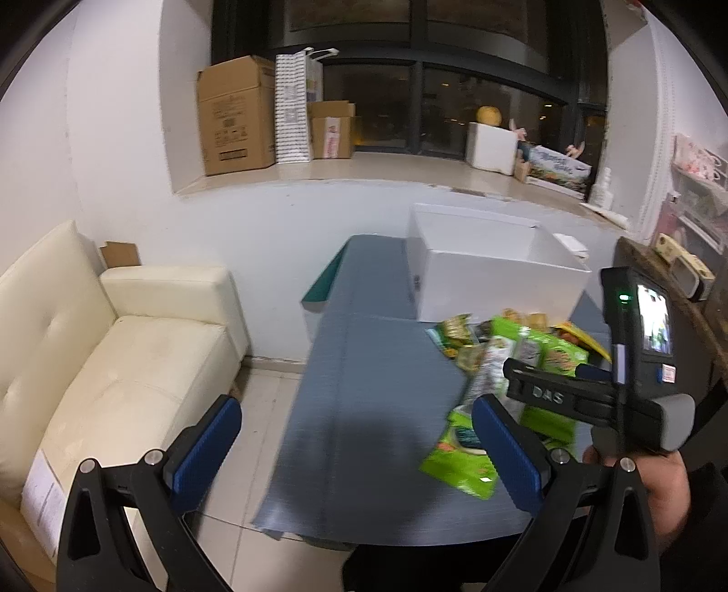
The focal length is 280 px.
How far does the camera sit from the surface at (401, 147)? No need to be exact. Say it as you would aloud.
one hundred one centimetres

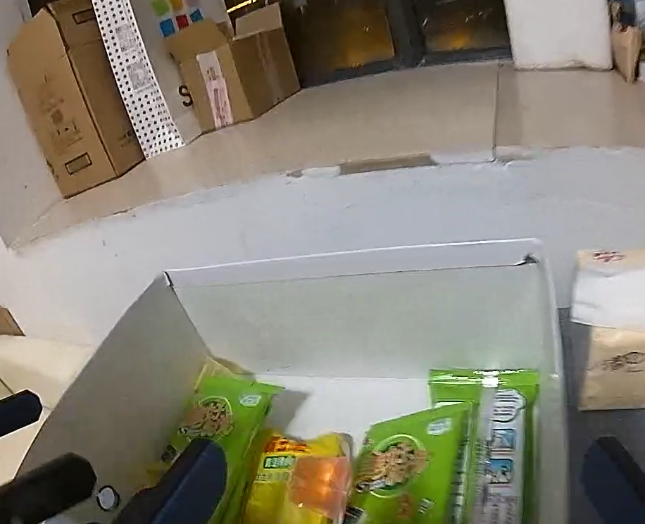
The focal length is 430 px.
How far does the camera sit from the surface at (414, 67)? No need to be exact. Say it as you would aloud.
eighty centimetres

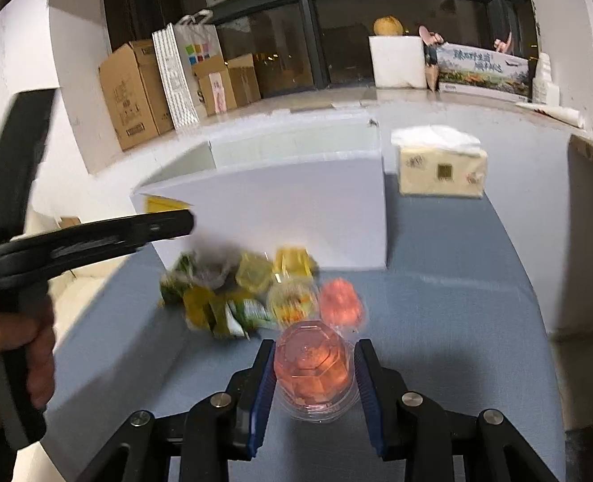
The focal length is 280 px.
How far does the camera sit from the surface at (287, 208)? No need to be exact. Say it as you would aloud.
twenty-five centimetres

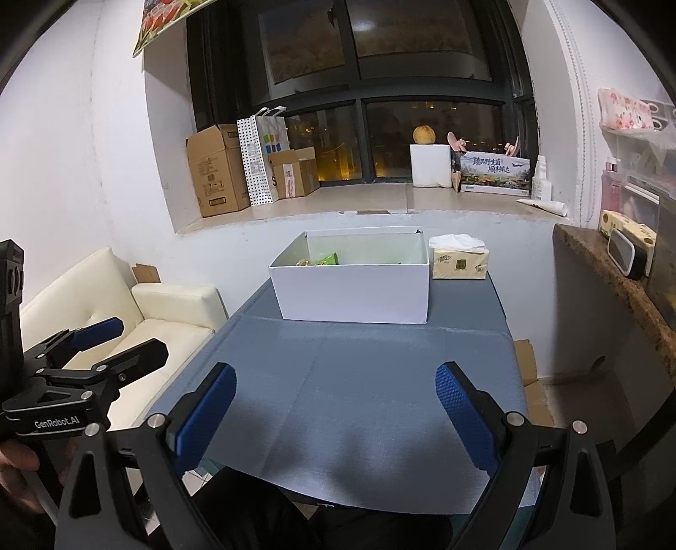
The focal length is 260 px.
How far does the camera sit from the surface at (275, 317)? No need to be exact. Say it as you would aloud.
fifty-four centimetres

